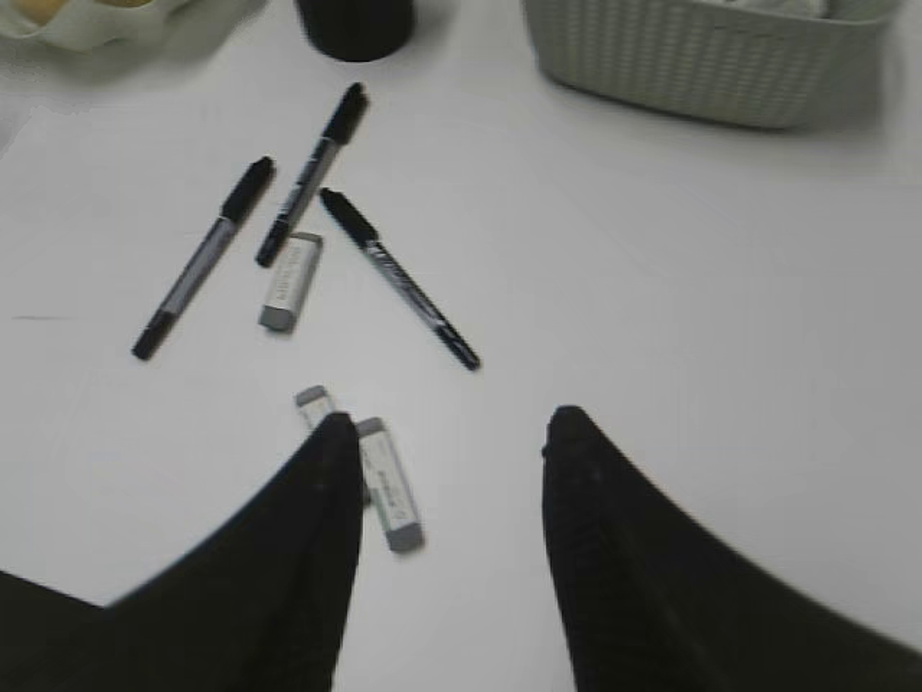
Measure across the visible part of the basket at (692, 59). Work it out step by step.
Real size ≈ 21.4 cm
Edges: (538, 65), (879, 65)
Size in the image = 879 − 538 = 341 px
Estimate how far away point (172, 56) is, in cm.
46.6
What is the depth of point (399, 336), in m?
0.368
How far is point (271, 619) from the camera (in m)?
0.066
